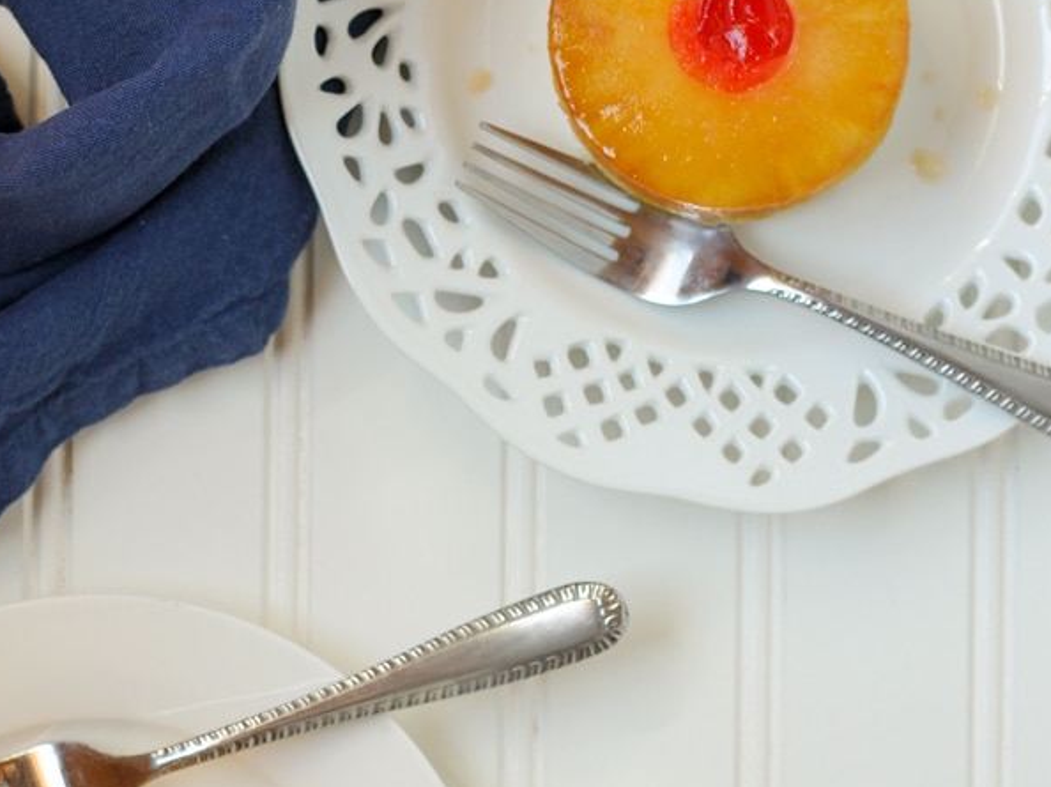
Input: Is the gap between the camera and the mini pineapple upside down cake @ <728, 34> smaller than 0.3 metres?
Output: No.
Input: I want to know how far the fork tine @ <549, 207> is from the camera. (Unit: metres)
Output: 0.584
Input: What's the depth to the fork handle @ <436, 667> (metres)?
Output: 0.575
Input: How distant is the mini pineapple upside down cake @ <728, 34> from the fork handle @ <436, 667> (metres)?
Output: 0.154
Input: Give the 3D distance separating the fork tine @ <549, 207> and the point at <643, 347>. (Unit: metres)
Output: 0.039
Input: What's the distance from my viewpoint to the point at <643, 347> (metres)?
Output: 0.587
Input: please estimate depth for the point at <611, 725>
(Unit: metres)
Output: 0.599
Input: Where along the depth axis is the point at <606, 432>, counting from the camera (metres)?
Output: 0.583
